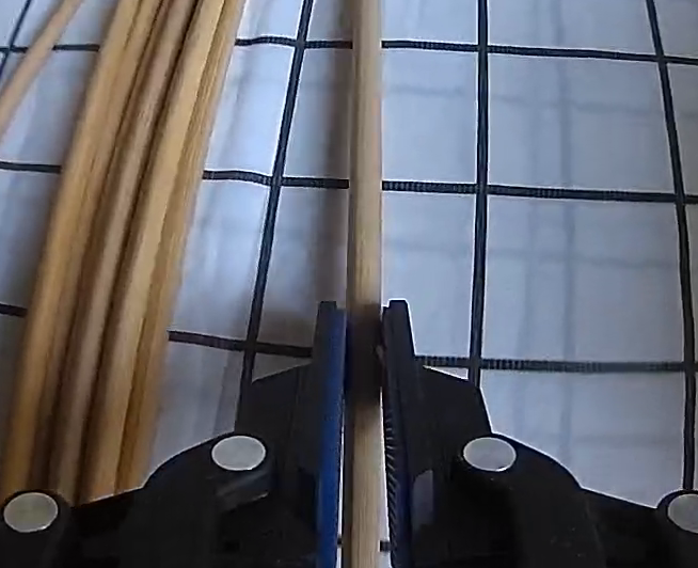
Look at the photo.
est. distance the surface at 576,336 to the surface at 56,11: 0.171 meters
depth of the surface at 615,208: 0.139 meters
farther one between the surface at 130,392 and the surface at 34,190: The surface at 34,190
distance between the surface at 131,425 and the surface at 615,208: 0.116 meters
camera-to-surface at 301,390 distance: 0.098 meters
